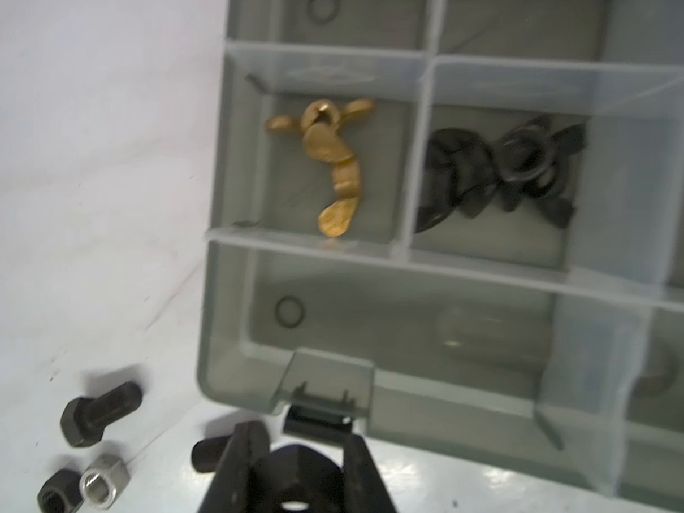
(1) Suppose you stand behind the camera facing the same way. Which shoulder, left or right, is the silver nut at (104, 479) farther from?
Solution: right
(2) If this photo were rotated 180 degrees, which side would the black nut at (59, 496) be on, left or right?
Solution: right
